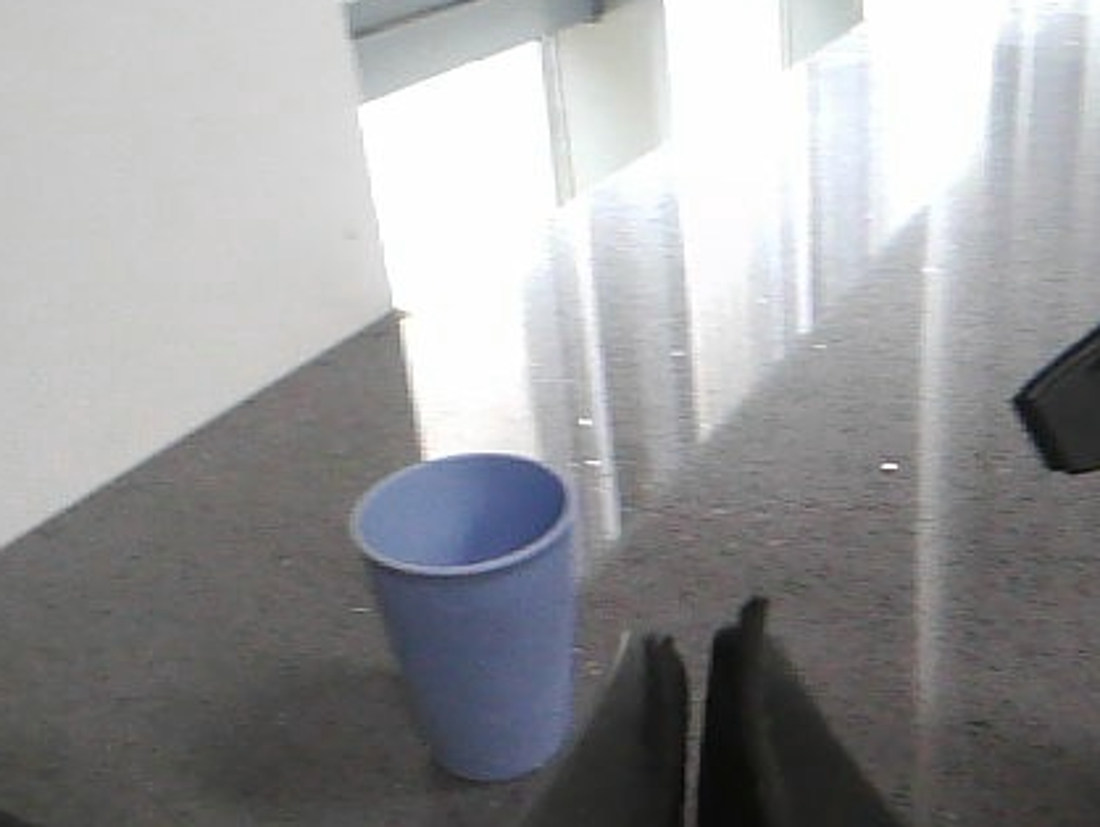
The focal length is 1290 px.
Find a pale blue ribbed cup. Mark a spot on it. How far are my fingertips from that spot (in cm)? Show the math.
Where the fingertips would meet: pixel (696, 724), depth ≈ 11.6 cm
Pale blue ribbed cup: pixel (464, 538), depth ≈ 51.8 cm
Ahead = object depth - fingertip depth = 51.8 - 11.6 = 40.2 cm
Right of the fingertips ≈ -9.4 cm
Down from the fingertips ≈ 4.0 cm
Total distance = √(ahead² + right² + down²) = √(40.2² + (-9.4)² + 4.0²) = 41.5 cm
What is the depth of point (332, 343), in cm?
87.2
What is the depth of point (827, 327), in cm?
87.7
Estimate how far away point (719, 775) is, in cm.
9.6
